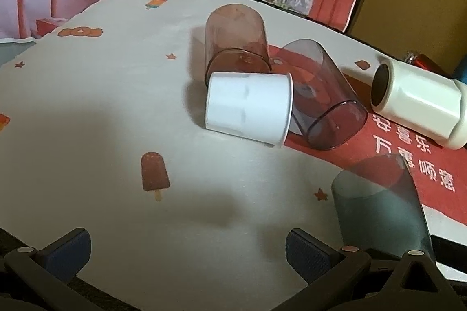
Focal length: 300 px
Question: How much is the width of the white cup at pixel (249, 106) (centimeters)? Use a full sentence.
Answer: In reality, the white cup at pixel (249, 106) is 6.6cm wide.

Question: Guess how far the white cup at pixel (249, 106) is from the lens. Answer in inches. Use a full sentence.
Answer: The white cup at pixel (249, 106) is at a depth of 9.0in.

